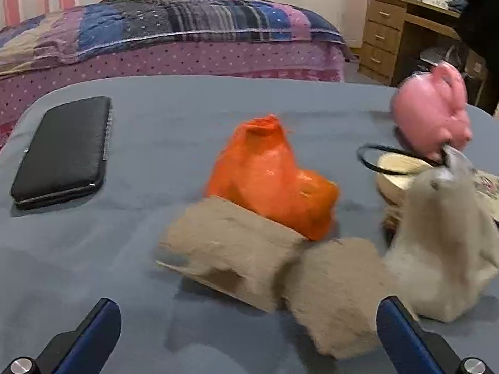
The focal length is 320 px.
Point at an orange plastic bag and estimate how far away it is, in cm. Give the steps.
Position in the image: (273, 177)
Edges: (223, 148), (337, 196)
Span in pixels = √((337 − 223)² + (196 − 148)²) = 124 px
Real span ≈ 8.1 cm
Distance from the camera = focal length × real span ÷ span in pixels = 320 × 8.1 ÷ 124 = 20.9 cm
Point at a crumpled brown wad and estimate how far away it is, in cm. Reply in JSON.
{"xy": [341, 297], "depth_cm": 13.2}
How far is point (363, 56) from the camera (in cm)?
221.6
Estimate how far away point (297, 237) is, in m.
0.146
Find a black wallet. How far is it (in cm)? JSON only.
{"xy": [64, 152], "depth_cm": 22.6}
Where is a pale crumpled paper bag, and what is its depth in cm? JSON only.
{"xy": [448, 246], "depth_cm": 14.0}
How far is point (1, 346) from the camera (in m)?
0.119
